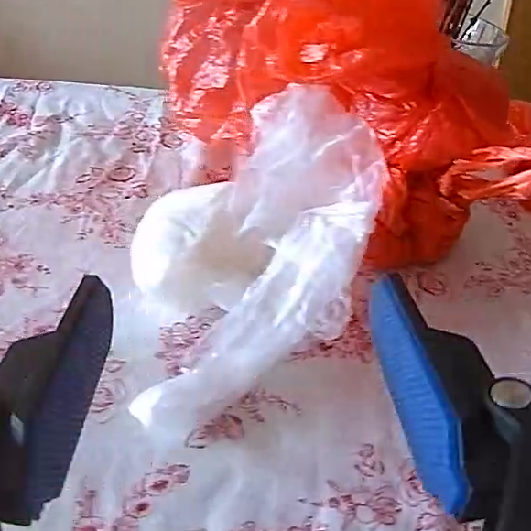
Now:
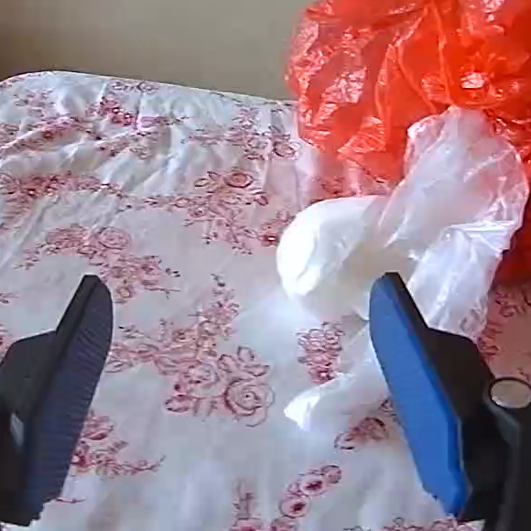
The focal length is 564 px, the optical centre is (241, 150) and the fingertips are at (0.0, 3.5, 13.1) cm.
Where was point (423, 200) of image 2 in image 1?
[272, 183]
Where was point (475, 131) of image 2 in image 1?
[321, 108]
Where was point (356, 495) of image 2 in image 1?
[204, 496]
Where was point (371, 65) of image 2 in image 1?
[234, 47]
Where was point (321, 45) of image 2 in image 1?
[186, 31]
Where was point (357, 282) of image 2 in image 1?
[212, 273]
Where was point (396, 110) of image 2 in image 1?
[259, 92]
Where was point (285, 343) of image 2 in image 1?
[145, 338]
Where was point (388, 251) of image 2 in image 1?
[244, 239]
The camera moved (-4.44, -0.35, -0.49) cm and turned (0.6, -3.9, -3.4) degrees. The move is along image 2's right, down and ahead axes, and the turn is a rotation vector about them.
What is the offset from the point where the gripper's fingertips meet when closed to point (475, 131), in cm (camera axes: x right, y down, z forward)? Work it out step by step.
Match in image 1: (321, 108)
Lens distortion: too large to triangulate
Depth ~ 19.1 cm
Right of the camera ~ 8.4 cm
Down from the camera ~ -0.7 cm
From the fingertips = (right, down, depth) - fingertips = (8.4, -0.7, 19.1) - (0.0, 3.5, 13.1) = (8.4, -4.2, 6.0) cm
Between the fingers? no
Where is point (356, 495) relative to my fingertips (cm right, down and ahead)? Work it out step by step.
Match in image 1: (204, 496)
Lens distortion: too large to triangulate
Depth ~ 15.3 cm
Right of the camera ~ 3.7 cm
Down from the camera ~ 11.0 cm
From the fingertips = (right, down, depth) - fingertips = (3.7, 11.0, 15.3) - (0.0, 3.5, 13.1) = (3.7, 7.5, 2.2) cm
Between the fingers? no
